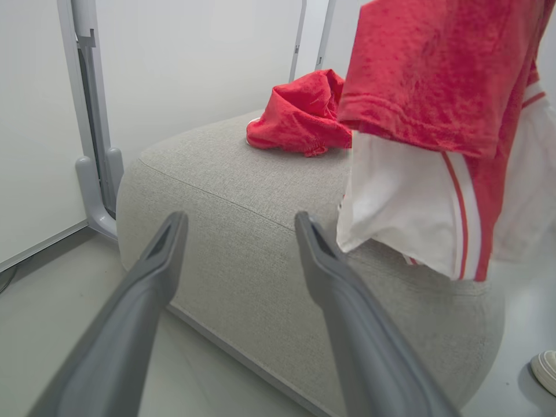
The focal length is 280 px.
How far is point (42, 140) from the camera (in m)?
0.545
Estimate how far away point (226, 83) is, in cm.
99.2
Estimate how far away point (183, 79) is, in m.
0.818
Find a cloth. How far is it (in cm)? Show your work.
Position in the image: (298, 128)
Endpoints: (291, 82), (301, 152)
Size in the image = sqrt((301 - 291)^2 + (152 - 82)^2) = 71 px
Actual size ≈ 9.9 cm
Depth = focal length * actual size / size in the image = 280 * 9.9 / 71 = 39.0 cm
